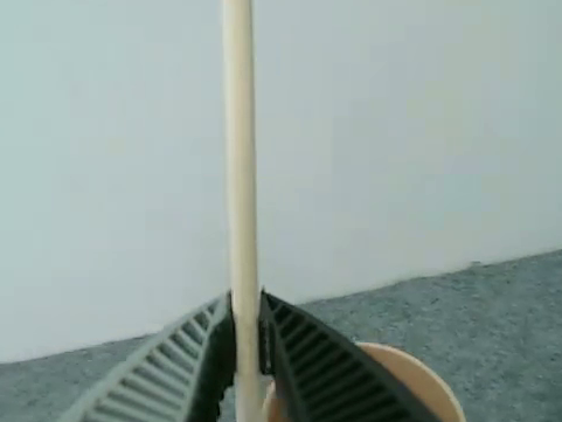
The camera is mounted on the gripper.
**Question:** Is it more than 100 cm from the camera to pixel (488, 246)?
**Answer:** Nope.

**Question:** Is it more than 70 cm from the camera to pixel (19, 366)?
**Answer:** Nope.

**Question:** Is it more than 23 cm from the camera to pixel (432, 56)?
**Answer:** Yep.

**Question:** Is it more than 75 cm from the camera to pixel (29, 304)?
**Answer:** Nope.

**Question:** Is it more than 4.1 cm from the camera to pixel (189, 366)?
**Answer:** Yep.

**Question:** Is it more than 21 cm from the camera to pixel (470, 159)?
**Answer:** Yep.

